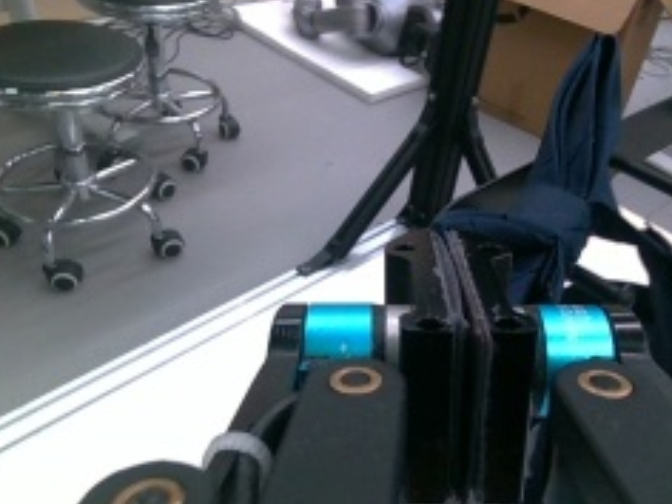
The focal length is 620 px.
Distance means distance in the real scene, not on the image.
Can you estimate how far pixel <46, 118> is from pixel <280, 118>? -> 0.65 m
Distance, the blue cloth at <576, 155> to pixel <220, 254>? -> 1.26 m
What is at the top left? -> It is a round, dark-seated stool with a chrome base and wheels.
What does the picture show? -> A black robot gripper with teal parts is above a white table, with dark blue fabric beside it and rolling stools on a grey floor behind.
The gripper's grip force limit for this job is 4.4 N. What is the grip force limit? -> The grip force limit is 4.4 N.
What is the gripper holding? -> The gripper's jaws look closed with nothing visible between them.
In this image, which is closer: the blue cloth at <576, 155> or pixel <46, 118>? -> The blue cloth at <576, 155>
